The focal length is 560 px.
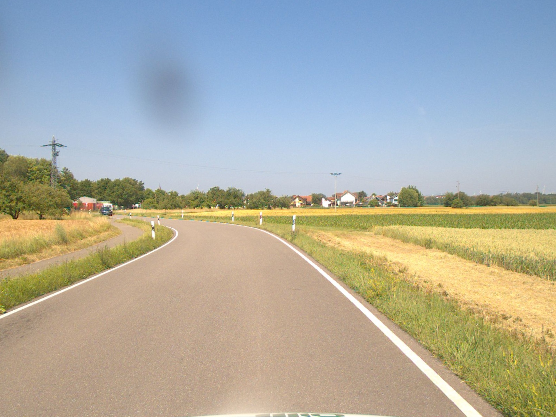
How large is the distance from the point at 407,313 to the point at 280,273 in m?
5.57

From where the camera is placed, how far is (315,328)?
7.02 metres

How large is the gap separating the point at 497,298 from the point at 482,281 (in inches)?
121

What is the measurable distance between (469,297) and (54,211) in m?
72.3

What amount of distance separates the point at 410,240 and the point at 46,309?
26.2m

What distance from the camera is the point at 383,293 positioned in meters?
8.79

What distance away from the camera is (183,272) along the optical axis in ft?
45.1

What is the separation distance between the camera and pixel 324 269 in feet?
43.9

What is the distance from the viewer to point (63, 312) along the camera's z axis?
8655 mm

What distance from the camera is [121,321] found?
7.72 m

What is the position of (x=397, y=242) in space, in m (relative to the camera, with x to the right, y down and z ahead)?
(6.92, 1.89, 32.66)

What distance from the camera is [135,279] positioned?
1262cm

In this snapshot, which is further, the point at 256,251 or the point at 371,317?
the point at 256,251

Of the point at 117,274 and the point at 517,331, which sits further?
the point at 117,274

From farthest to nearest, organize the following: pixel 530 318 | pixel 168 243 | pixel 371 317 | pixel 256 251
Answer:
pixel 168 243, pixel 256 251, pixel 530 318, pixel 371 317

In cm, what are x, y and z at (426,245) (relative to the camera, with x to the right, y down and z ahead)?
(778, 184, 2943)

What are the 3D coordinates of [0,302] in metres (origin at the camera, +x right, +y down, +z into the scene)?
(-4.53, 1.47, 9.10)

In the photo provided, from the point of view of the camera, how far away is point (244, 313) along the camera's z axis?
8.05 meters

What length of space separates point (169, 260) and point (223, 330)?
1064 centimetres

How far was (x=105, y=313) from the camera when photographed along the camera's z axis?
8.54 m

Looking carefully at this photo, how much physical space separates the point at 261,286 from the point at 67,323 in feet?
13.0

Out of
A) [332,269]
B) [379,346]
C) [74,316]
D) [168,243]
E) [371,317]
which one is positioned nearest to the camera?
[379,346]

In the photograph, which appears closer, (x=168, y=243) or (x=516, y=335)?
(x=516, y=335)
